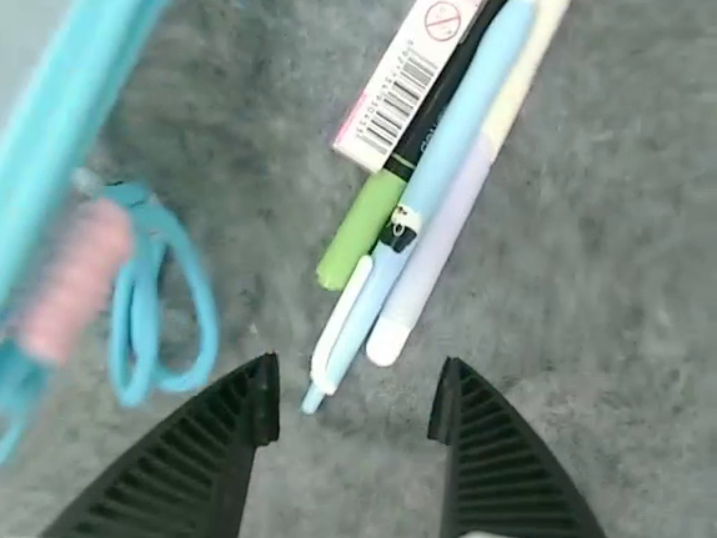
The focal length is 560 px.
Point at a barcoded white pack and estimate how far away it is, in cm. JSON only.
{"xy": [444, 11], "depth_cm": 16.6}
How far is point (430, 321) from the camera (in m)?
0.192
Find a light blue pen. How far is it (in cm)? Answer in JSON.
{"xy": [505, 39], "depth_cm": 16.9}
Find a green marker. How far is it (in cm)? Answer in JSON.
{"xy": [376, 199], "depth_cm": 17.7}
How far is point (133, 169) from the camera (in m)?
0.179
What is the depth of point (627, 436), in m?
0.203
